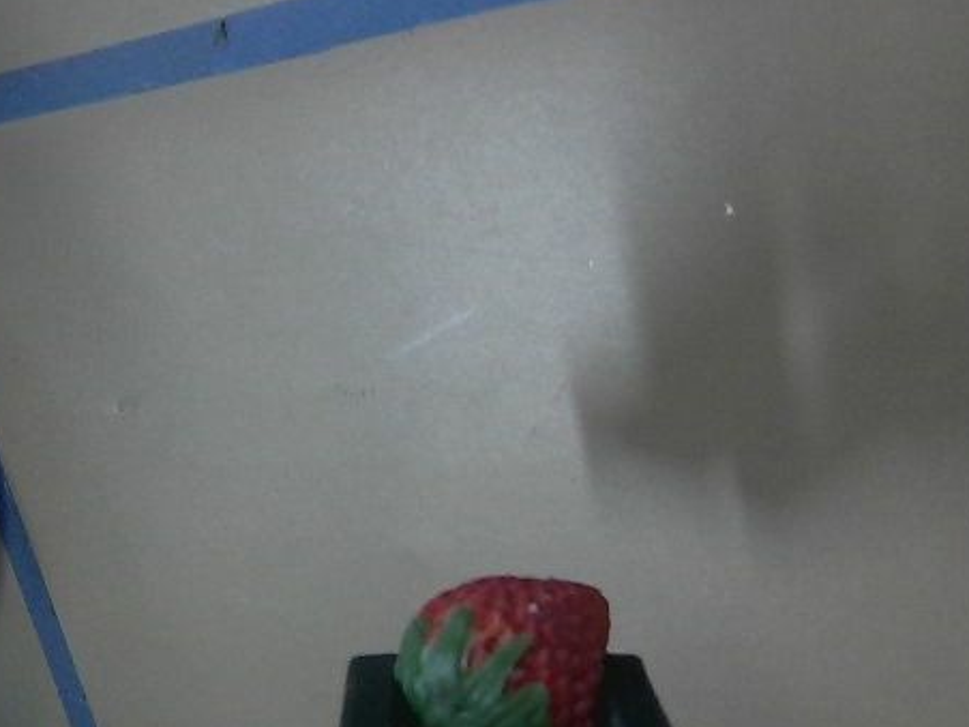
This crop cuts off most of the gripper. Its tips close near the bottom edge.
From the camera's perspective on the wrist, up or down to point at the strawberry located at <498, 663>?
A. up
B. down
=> A.
